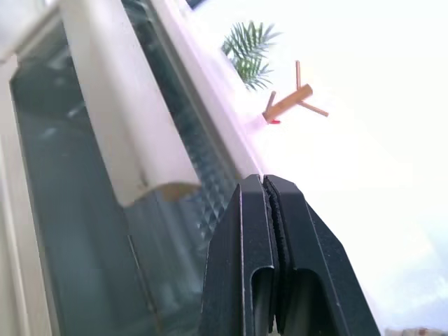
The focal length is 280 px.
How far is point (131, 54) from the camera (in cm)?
12.4
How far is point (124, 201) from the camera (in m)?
0.10
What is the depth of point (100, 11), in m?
0.13
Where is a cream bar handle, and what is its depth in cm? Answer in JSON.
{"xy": [120, 113], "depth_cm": 10.5}
